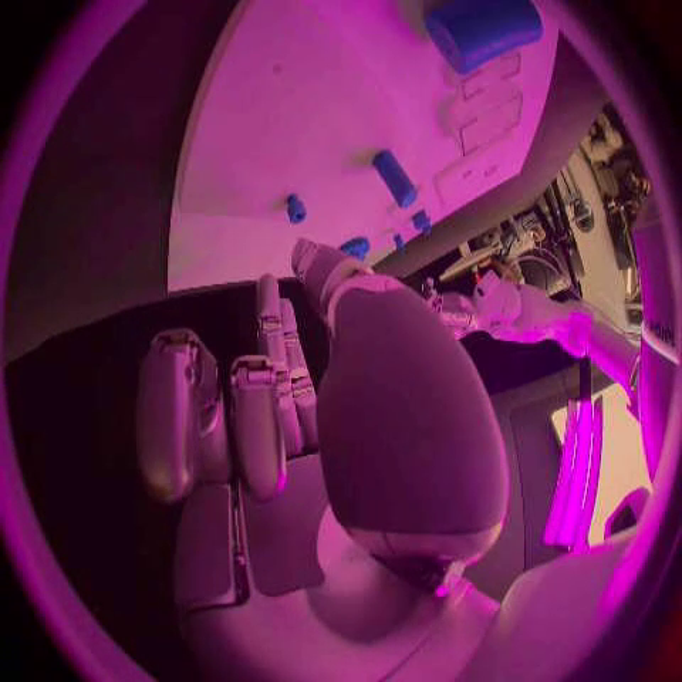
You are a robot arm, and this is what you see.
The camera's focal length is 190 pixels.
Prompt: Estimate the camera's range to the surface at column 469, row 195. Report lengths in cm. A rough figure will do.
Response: It's 23 cm away.

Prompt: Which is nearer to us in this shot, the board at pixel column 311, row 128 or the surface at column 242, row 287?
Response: The board at pixel column 311, row 128, by the look of it.

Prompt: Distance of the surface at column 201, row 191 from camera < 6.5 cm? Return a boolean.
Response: false

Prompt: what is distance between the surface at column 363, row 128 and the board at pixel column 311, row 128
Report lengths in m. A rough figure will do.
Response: That's roughly 0.04 m.

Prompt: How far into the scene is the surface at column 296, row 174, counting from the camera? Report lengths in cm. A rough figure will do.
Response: The depth is 11 cm.

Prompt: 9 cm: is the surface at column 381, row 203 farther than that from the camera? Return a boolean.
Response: true

